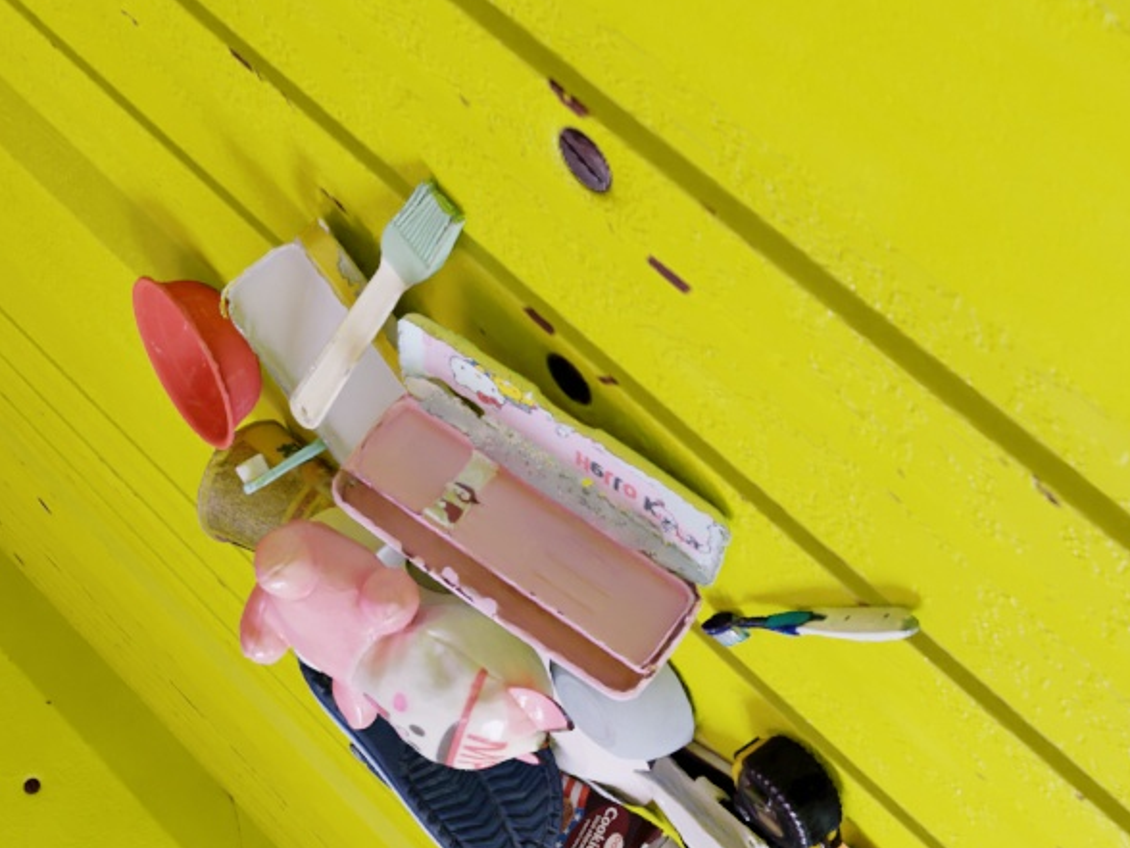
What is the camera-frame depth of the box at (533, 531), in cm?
88.4
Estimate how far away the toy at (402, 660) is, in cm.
106.1
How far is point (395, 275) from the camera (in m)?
0.918
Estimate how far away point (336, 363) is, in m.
0.952
